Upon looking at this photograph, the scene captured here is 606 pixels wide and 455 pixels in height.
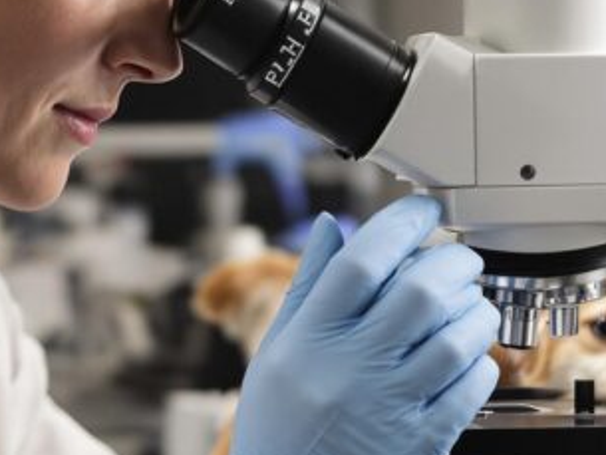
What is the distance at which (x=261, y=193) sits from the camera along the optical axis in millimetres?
3702

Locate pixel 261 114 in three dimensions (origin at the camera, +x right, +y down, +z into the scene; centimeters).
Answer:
(-9, -26, 409)

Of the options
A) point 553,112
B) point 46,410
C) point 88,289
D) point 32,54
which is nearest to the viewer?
point 553,112

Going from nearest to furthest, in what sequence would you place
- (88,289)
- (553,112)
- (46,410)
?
1. (553,112)
2. (46,410)
3. (88,289)

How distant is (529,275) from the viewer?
0.92 meters

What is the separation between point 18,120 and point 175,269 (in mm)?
2437

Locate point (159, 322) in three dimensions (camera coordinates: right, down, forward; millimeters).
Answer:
(-258, 172, 3272)

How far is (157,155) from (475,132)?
9.41 feet

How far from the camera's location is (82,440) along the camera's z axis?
1415mm

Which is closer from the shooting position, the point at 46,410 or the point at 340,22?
the point at 340,22

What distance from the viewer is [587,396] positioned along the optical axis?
977mm

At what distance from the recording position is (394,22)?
2.04 metres

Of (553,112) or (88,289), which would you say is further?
(88,289)

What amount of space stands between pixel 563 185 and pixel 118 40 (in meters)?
0.31

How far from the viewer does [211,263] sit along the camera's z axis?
138 inches

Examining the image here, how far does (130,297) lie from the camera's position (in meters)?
3.35

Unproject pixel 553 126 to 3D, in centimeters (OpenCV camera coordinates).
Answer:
(12, -5, 88)

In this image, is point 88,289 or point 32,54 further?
point 88,289

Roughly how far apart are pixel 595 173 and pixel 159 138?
2.84m

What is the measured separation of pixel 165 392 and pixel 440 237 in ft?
6.77

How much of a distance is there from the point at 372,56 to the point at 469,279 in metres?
0.12

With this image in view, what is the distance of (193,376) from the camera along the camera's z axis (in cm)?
294

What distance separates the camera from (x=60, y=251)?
345cm
